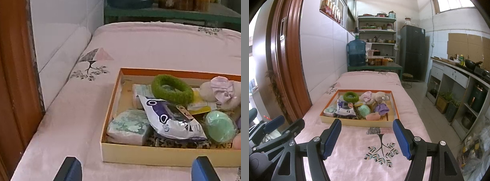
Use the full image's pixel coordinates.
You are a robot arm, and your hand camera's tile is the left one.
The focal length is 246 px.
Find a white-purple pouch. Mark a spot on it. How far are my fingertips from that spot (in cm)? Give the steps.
Where the fingertips would meet: pixel (137, 161), depth ≈ 13.1 cm
White-purple pouch: pixel (169, 119), depth ≈ 31.6 cm
Ahead = object depth − fingertip depth = 31.6 − 13.1 = 18.5 cm
Right of the fingertips ≈ 4.0 cm
Down from the fingertips ≈ -0.7 cm
Total distance = √(ahead² + right² + down²) = √(18.5² + 4.0² + (-0.7)²) = 18.9 cm
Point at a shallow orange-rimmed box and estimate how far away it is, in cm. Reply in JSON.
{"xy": [167, 154], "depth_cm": 30.6}
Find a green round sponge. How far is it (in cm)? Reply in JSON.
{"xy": [220, 125], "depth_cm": 33.9}
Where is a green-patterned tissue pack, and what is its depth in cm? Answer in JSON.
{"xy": [128, 125], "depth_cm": 33.3}
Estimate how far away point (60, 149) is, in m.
0.337
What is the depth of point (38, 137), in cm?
35.8
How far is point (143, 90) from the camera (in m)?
0.424
